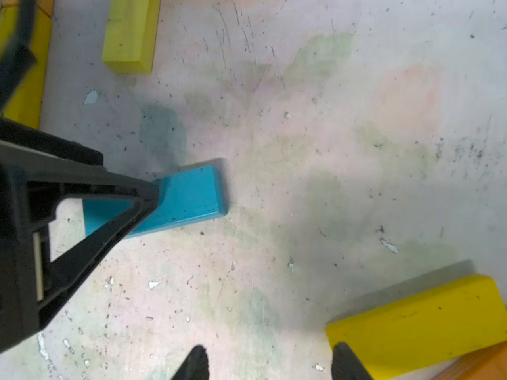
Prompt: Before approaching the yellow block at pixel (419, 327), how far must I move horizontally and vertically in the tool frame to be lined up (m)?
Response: Right 0.082 m, down 0.031 m

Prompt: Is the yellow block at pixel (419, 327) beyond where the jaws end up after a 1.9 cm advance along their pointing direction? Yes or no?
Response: Yes

